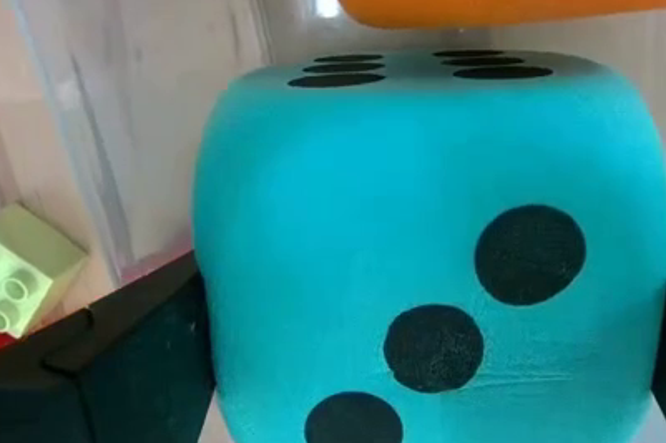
Is the die at <432, 203> positioned less than 1 inch from the arm's fingertips?
No.
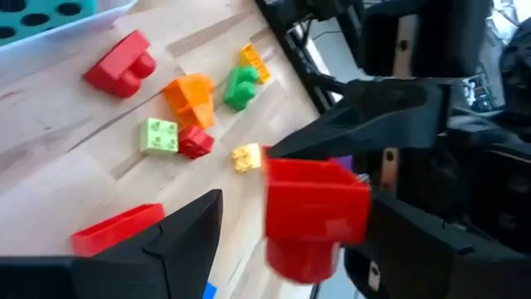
Is the red block at <128, 63> positioned less than 4 inches from the arm's fingertips?
No.
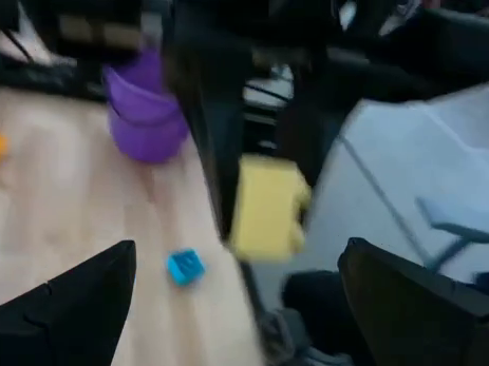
Is the yellow studded block at <273, 190> positioned less than 2.5 inches from the arm's fingertips?
Yes.
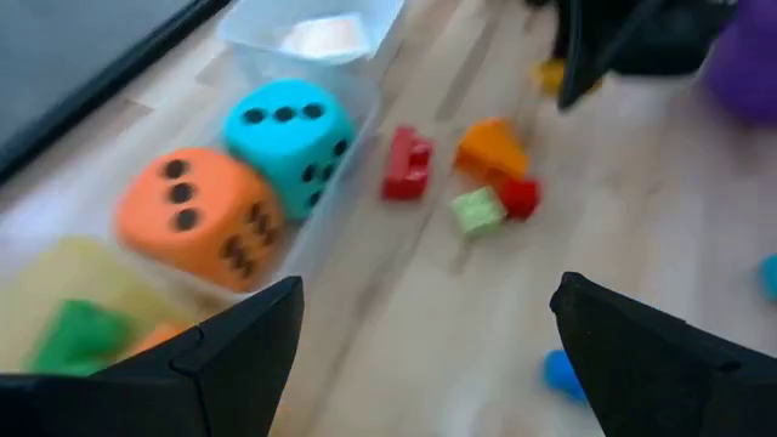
Is the red block at <406, 177> positioned less than 15 inches from the arm's fingertips?
Yes.
